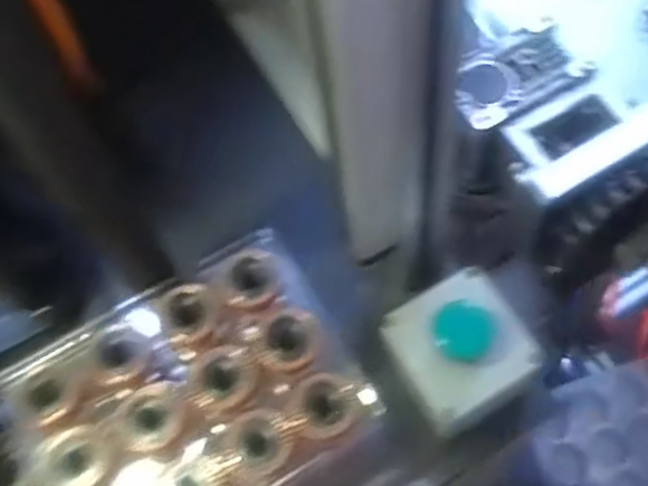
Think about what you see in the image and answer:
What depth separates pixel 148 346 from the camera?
51.2 cm

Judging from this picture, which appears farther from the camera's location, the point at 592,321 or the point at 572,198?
the point at 592,321

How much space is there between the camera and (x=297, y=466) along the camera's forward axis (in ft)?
1.57

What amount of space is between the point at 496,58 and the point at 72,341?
396 mm

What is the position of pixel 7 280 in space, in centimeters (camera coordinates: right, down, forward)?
(-22.4, 2.6, 59.2)

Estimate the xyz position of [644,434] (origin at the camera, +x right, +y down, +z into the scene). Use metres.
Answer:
(0.340, 0.201, 0.826)

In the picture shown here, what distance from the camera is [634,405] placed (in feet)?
2.77

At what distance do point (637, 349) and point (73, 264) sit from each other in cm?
93.9

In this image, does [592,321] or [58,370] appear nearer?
[58,370]

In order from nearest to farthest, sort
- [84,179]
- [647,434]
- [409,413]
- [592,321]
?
[84,179] → [409,413] → [647,434] → [592,321]

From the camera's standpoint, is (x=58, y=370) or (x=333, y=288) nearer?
(x=58, y=370)

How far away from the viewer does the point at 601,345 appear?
1277 mm

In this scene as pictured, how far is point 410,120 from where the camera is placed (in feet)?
1.28

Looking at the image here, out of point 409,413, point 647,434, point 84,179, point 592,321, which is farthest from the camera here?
point 592,321

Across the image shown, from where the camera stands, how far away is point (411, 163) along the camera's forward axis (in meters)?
0.43

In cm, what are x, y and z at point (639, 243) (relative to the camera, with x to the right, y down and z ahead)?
(24.6, 0.0, 59.8)

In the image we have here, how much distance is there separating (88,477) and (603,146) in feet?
1.38

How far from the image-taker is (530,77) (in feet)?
2.14

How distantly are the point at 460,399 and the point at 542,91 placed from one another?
28.2 centimetres

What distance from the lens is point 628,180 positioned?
55.4 cm

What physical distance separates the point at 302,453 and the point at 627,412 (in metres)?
0.50

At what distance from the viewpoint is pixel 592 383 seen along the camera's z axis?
87.1 centimetres

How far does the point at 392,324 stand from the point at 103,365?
18.2cm
